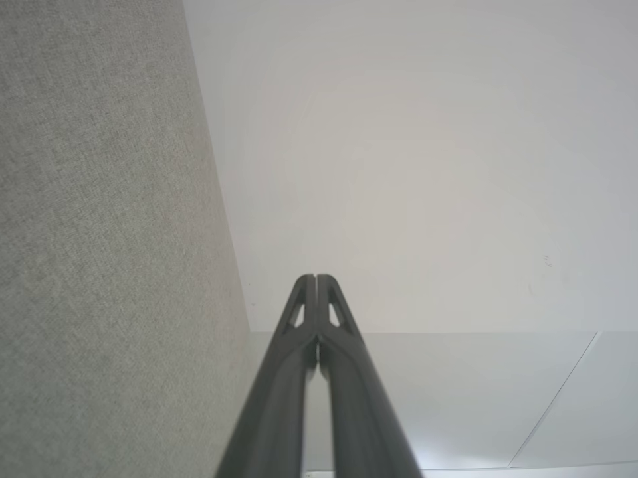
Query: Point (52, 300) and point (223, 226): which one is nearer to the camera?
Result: point (52, 300)
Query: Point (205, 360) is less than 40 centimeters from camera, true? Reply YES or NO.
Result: YES
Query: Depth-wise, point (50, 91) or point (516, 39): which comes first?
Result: point (50, 91)
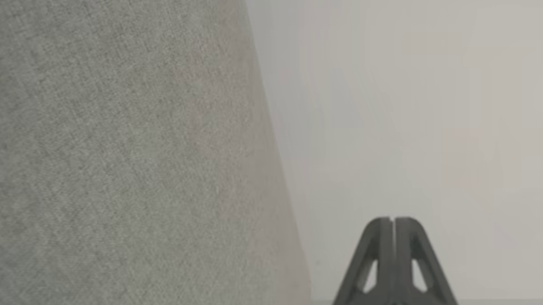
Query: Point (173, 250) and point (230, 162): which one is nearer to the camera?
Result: point (173, 250)
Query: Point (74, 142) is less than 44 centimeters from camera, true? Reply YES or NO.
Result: YES
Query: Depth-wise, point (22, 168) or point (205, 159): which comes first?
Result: point (22, 168)
